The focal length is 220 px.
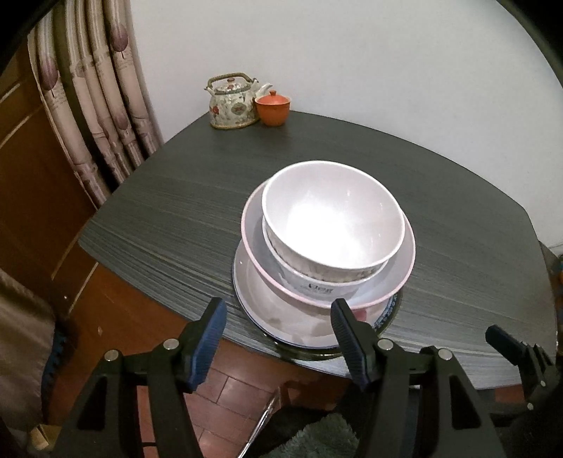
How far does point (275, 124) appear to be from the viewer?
46.5cm

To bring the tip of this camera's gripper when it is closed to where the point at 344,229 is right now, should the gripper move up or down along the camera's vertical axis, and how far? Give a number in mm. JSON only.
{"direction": "up", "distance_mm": 47}

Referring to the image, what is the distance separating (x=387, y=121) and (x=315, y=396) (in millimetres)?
856

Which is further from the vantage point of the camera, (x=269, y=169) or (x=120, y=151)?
(x=120, y=151)

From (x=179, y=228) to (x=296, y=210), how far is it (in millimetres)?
187

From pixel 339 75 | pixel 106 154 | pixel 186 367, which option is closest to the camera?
pixel 186 367

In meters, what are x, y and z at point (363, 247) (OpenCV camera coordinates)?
(0.073, 0.004, 0.177)

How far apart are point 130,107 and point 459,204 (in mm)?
1098

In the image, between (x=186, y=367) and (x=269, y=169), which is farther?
(x=269, y=169)

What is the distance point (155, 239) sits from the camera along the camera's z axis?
0.914 ft

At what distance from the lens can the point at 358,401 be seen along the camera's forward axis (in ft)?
0.599

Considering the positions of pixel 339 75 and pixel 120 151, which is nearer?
pixel 339 75

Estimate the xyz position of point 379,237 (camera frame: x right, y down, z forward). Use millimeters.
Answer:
(85, -5, 168)

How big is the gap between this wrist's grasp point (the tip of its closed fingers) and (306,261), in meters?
0.029

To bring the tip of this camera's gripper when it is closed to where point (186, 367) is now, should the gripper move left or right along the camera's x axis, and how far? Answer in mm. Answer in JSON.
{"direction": "left", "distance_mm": 33}

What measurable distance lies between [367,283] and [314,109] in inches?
21.40

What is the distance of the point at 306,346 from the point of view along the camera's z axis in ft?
0.554

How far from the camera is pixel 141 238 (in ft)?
0.916

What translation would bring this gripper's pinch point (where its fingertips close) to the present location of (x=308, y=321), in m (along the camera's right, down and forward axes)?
(0.029, 0.040, 0.067)

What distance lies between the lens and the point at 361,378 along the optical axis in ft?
0.210

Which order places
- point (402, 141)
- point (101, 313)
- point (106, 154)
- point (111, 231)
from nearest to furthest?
point (111, 231) → point (402, 141) → point (106, 154) → point (101, 313)

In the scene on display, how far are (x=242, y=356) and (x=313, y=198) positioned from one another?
0.645 metres

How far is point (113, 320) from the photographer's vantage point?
2.278 feet

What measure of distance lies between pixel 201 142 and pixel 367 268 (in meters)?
0.459

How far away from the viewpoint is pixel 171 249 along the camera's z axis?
0.269 metres

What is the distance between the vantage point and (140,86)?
564 millimetres

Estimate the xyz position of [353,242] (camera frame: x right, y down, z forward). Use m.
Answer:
(0.066, -0.001, 0.183)
